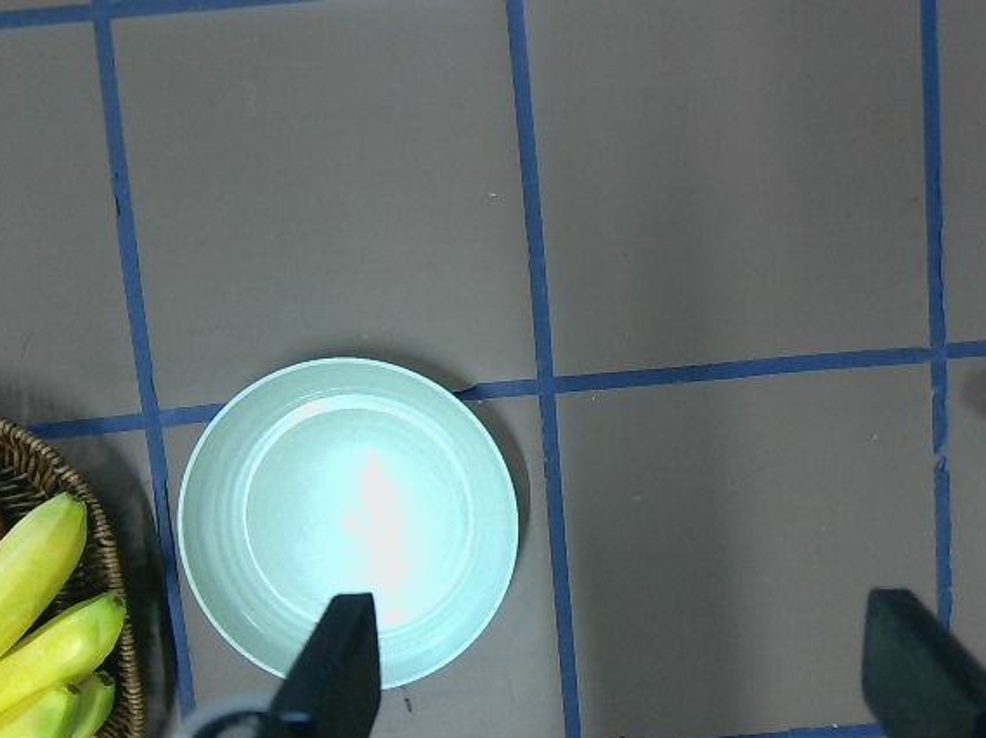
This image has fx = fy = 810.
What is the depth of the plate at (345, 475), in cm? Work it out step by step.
Physical size ≈ 19.4 cm
Edges: (181, 501), (517, 539)
Apparent size = √((517 - 181)² + (539 - 501)²) = 338 px
Distance = focal length · physical size / apparent size = 810 · 19.4 / 338 = 46.5 cm
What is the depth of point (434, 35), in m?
0.466
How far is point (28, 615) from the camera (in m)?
0.428
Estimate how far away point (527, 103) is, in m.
0.471
